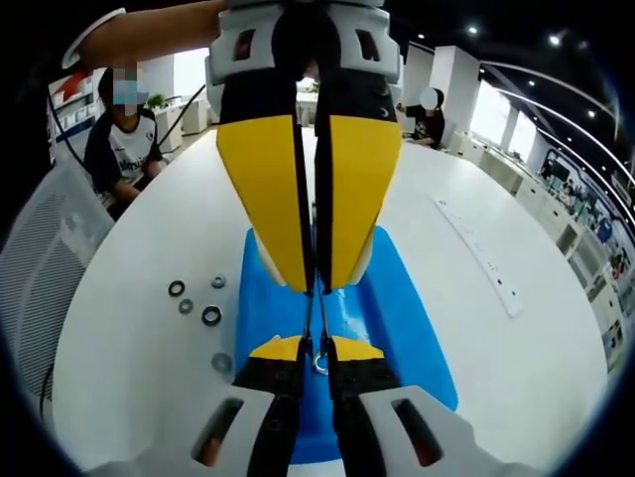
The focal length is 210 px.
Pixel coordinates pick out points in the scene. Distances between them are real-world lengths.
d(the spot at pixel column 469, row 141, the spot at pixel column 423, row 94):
1331 mm
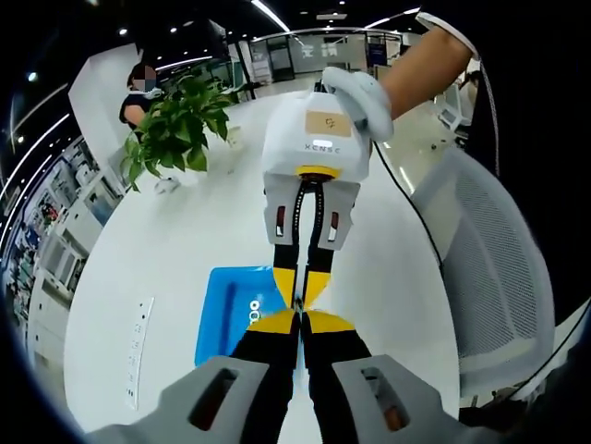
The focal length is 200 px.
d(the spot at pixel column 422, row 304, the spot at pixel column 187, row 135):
572 mm
